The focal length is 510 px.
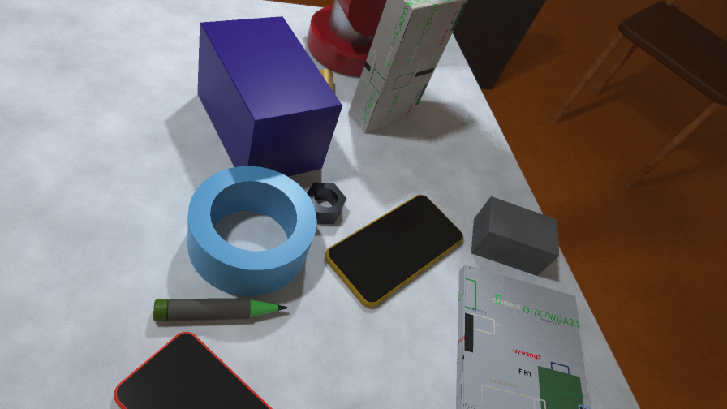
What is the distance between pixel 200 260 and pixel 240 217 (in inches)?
3.04

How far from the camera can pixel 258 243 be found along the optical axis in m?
0.49

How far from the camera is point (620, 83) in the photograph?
7.946 feet

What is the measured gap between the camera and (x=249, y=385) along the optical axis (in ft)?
1.35

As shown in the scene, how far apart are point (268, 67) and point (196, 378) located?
29.1cm

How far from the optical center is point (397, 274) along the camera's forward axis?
0.51 m

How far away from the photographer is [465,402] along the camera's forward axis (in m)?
0.44

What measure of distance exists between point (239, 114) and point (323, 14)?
0.916 ft

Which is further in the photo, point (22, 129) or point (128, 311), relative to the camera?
point (22, 129)

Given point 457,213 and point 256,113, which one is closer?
point 256,113

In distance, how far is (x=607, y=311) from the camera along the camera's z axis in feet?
5.11

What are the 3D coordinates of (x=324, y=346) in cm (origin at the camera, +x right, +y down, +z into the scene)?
(-3.4, 12.5, 45.0)

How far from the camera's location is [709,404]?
1.46m

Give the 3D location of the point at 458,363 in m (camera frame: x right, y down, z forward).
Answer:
(0.088, 0.146, 0.471)

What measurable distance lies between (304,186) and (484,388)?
26.9 centimetres

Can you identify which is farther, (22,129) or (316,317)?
(22,129)

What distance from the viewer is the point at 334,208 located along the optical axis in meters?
0.52
